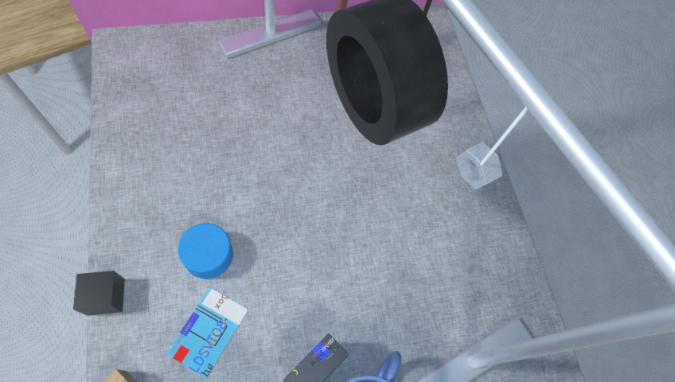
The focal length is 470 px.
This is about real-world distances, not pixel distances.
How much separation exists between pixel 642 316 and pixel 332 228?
1.255ft

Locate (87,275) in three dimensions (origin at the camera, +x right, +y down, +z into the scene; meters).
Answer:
(-0.276, 0.094, 0.518)

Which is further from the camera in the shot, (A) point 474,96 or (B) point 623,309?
(B) point 623,309

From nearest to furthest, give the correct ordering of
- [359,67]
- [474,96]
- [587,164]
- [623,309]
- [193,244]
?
[587,164] < [359,67] < [193,244] < [474,96] < [623,309]

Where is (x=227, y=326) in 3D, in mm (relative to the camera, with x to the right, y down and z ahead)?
(-128, 158, 547)

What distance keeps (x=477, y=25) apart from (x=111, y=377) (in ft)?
1.546

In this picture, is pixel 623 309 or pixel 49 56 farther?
pixel 623 309

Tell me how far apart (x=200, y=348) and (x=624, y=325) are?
16.67 inches

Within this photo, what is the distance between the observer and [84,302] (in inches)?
19.94

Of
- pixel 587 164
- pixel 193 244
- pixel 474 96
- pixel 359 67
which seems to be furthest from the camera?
pixel 474 96

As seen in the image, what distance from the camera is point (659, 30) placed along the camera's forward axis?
2.157 metres

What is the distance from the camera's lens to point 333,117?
2.232ft

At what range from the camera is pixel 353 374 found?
0.539 metres

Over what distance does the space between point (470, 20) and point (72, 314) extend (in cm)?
149.7

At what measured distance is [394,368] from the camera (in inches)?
18.15

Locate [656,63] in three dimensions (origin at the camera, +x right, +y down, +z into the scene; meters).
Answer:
(1.407, -0.564, 2.070)

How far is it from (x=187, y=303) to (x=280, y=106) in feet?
0.985

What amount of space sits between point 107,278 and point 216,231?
127mm

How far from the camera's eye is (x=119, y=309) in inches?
20.89

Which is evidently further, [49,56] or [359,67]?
[49,56]

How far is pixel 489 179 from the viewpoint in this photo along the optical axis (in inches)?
14.77

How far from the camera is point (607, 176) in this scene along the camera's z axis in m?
0.262

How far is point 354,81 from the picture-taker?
0.433m
